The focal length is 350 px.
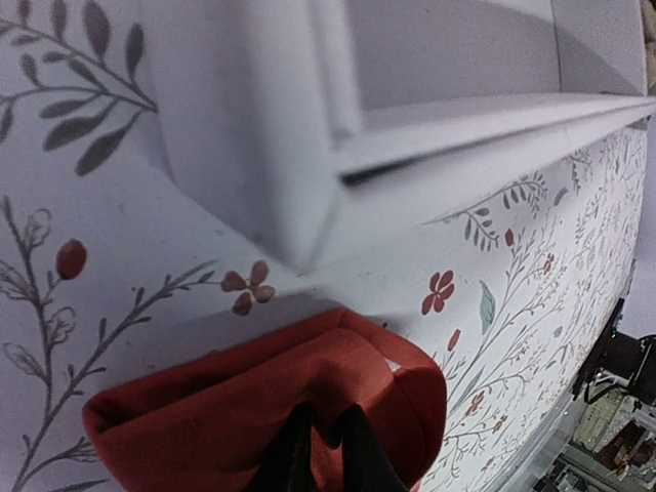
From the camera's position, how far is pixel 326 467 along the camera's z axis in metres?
0.089

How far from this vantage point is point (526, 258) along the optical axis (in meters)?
0.150

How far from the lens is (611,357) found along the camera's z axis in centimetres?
37.1

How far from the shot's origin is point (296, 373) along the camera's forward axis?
76 mm

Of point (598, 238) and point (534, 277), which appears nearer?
point (534, 277)

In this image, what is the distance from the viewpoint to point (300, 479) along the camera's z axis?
0.065m

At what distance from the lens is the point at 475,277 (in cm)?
12.6

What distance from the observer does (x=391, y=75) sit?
3.03 inches

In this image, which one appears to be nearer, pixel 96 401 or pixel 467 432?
pixel 96 401

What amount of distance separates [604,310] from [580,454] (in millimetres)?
3772

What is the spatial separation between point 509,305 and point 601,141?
0.522ft

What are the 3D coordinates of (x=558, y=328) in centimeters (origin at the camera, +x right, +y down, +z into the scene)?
(17.8, 6.7, 22.0)

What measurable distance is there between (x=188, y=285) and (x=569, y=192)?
0.660 feet

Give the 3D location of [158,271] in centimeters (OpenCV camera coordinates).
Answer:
(-3.3, 0.6, 6.4)

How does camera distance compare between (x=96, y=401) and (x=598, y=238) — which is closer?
(x=96, y=401)

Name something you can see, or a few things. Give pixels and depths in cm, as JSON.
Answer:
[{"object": "red fabric", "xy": [227, 420], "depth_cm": 6.7}]

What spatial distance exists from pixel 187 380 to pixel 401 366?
0.059 metres

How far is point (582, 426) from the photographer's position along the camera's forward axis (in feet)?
2.121
